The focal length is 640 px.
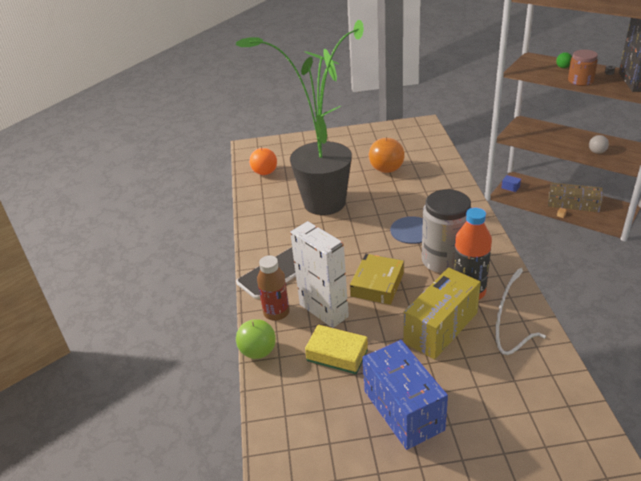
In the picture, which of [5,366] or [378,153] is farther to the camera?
[5,366]

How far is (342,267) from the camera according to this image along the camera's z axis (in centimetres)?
103.9

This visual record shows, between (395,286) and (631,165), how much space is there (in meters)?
1.577

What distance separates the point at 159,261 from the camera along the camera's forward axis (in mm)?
2529

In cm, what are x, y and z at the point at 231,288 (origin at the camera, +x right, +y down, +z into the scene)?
(-33.0, 17.6, 237.5)

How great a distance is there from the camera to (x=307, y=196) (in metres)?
1.331

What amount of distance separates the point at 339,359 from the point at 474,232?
0.300 metres

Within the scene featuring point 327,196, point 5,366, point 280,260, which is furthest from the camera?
point 5,366

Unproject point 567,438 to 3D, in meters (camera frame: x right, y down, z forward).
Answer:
(0.345, 0.276, 0.896)

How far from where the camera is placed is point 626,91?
7.160 feet

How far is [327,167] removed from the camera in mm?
1283

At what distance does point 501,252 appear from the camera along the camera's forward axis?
122.0cm

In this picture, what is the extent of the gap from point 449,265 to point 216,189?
6.244 ft

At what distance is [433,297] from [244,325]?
0.307m

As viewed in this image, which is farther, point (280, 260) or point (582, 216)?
point (582, 216)

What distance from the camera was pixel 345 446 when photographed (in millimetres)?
912

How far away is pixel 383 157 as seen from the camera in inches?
55.88

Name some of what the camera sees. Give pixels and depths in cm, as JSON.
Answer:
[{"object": "bottle", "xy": [473, 248], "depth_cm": 105.1}, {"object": "coaster", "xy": [408, 230], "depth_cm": 128.7}, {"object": "box", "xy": [405, 394], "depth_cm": 87.7}]
